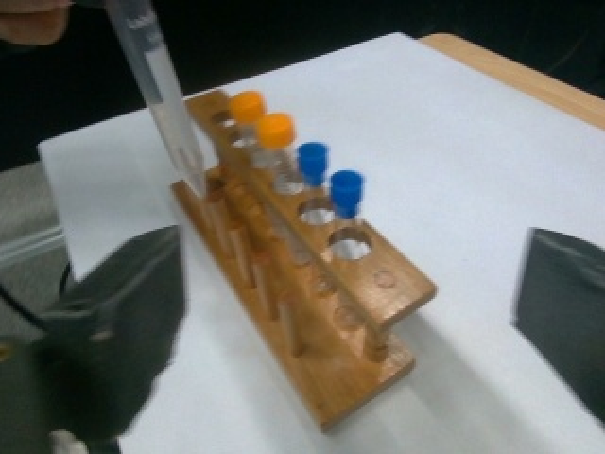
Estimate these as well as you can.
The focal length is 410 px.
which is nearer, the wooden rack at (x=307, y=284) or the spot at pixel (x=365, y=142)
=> the wooden rack at (x=307, y=284)
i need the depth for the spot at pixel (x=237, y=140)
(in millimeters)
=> approximately 293 millimeters
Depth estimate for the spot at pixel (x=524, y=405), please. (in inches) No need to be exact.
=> approximately 9 inches
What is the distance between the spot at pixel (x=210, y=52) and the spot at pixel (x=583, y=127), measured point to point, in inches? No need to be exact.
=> approximately 36 inches
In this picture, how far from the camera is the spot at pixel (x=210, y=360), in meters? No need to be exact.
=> approximately 0.26 meters
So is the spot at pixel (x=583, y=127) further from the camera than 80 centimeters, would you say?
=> no
